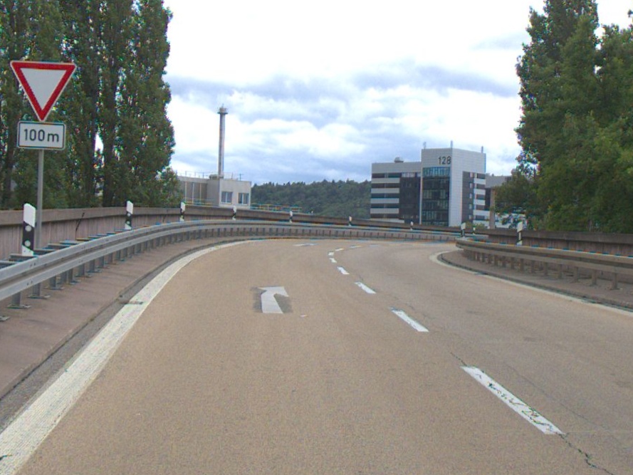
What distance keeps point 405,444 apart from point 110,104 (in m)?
54.9

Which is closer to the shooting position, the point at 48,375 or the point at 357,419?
the point at 357,419

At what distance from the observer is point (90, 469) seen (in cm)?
649

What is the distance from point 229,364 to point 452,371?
2.03m

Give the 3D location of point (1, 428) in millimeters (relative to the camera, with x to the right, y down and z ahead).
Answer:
(-2052, 1183, 7621)

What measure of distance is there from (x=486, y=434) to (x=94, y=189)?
52785 millimetres

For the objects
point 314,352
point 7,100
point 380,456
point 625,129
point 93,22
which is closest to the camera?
point 380,456

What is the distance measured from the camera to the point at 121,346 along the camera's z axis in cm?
1157

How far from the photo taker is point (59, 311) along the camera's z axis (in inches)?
544

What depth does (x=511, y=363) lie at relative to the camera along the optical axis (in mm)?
11007

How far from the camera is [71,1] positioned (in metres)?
58.8

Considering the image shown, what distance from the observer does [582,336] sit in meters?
13.4

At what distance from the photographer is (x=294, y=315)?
15012 millimetres

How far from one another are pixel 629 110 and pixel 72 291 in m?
19.9

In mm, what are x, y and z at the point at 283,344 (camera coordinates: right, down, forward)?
(-336, 1057, 12050)

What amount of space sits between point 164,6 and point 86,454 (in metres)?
55.7

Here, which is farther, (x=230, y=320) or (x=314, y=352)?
(x=230, y=320)

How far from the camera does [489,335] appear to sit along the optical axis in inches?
529

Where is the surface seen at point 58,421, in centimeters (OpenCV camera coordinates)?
(-174, 118, 788)

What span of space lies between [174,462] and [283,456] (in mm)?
713

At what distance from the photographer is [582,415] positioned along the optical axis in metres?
8.39

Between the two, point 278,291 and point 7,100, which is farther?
point 7,100

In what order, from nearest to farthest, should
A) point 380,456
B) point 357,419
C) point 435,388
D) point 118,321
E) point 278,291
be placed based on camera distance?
point 380,456 < point 357,419 < point 435,388 < point 118,321 < point 278,291
